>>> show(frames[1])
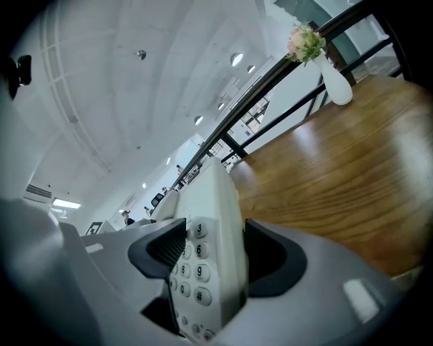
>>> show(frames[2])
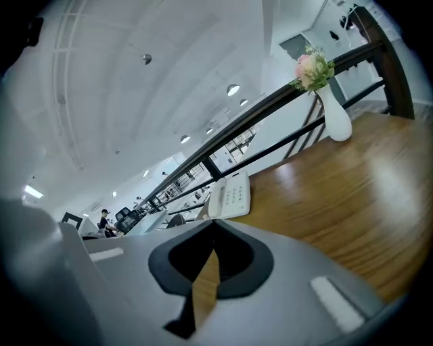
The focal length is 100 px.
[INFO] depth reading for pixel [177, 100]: 371.1 cm.
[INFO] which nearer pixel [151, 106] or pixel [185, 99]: Pixel [151, 106].
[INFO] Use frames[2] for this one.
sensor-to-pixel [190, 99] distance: 395.1 cm.
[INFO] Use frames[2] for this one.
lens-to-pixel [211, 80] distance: 317.3 cm.
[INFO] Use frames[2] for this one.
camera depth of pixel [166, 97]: 330.7 cm.
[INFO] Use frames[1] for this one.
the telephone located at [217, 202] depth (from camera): 9.7 cm.
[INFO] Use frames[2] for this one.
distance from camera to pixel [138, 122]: 332.3 cm.
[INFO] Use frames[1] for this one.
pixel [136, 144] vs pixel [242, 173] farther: Pixel [136, 144].
